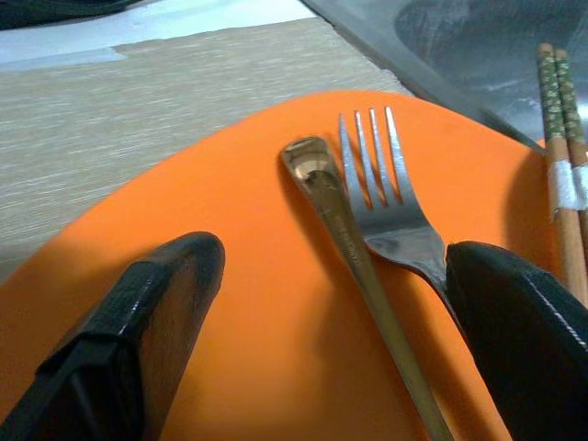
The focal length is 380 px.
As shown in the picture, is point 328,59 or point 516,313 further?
point 328,59

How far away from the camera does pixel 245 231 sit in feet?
0.42

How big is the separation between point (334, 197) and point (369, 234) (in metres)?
0.02

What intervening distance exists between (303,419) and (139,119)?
0.16m

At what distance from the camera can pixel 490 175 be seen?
14.6cm

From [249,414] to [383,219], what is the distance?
2.90 inches

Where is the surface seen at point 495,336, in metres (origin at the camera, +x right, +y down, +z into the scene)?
(0.041, 0.024, 0.077)

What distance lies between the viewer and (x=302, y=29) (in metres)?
0.27

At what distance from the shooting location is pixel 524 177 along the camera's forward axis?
5.66 inches

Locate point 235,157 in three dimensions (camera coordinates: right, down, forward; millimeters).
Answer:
(-26, -27, 150)

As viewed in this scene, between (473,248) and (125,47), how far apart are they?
253 mm

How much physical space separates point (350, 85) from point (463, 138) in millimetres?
86

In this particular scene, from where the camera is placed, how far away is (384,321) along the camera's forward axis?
0.10 meters

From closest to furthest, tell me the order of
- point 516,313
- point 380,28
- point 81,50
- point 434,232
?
point 516,313
point 434,232
point 81,50
point 380,28

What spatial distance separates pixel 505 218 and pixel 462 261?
0.189 ft

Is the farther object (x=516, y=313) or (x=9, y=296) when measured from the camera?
(x=9, y=296)

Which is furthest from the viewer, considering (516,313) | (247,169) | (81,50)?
(81,50)

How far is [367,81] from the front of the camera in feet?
0.73

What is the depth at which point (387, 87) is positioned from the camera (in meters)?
0.22

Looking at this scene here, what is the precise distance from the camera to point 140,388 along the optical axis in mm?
63

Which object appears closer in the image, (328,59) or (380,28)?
(328,59)

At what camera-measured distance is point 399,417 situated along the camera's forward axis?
3.58 inches

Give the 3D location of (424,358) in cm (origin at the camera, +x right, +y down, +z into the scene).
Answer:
(3.4, 3.7, 10.0)
